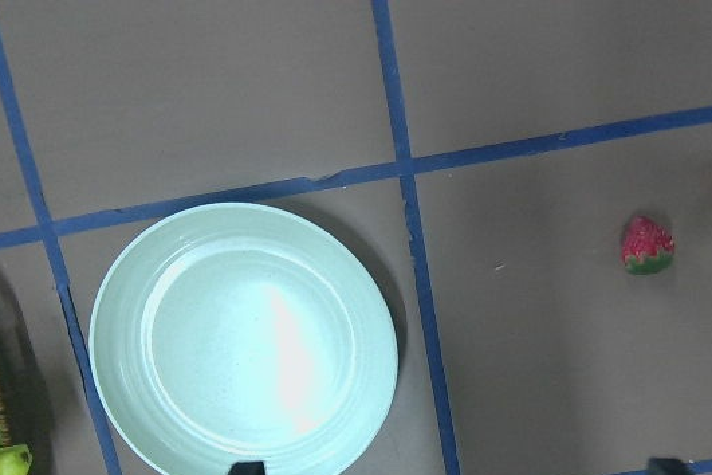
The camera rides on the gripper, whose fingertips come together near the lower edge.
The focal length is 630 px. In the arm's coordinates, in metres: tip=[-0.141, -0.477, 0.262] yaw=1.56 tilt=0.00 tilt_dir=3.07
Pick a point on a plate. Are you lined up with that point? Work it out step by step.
Plate: pixel (243, 338)
Spot straight below the gripper: (436, 298)
Gap right in the image ≈ -0.129 m
Gap up in the image ≈ -0.025 m
Image right, in the arm's axes = (cos(yaw), sin(yaw)) = (cos(1.56), sin(1.56)) = (0.011, 1.000)
Image up, in the arm's axes = (-sin(yaw), cos(yaw)) = (-1.000, 0.011)
Move = gap right · image right + gap up · image up = -0.129 · (0.011, 1.000) + (-0.025) · (-1.000, 0.011) = (0.024, -0.129) m
Goal = tip + move = (-0.141, -0.477) + (0.024, -0.129) = (-0.117, -0.606) m
Length of the move = √(0.024² + (-0.129)²) = 0.131 m
Lined up (within 0.02 m)? 0.131 ≥ 0.02, so no
